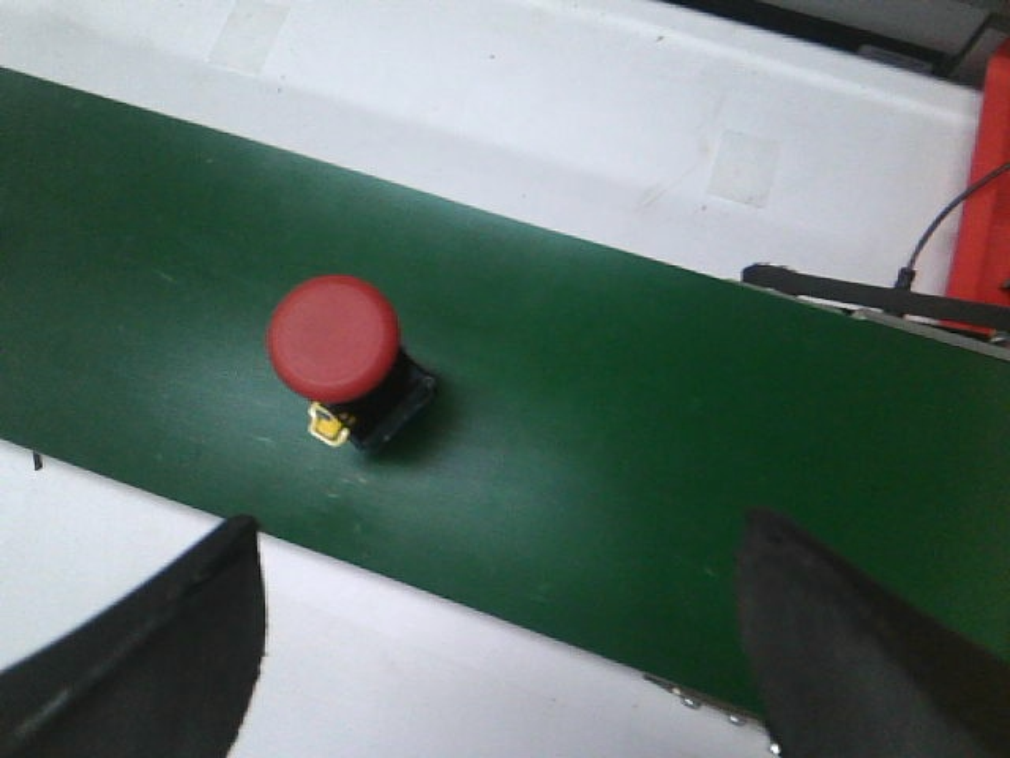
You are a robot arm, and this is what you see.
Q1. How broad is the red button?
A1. ~0.037 m.

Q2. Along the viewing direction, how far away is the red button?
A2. ~0.222 m.

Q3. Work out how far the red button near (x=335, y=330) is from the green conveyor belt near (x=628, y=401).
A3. ~0.120 m.

